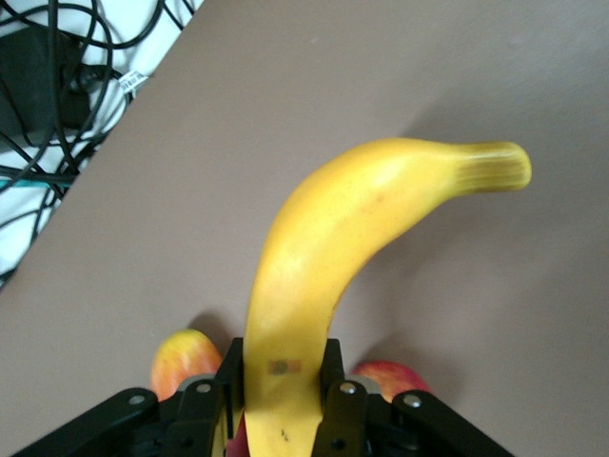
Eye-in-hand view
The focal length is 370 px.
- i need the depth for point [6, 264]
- 369mm
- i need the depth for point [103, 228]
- 329mm
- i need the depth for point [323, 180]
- 125mm
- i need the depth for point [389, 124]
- 253mm
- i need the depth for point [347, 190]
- 119mm
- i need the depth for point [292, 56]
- 266mm
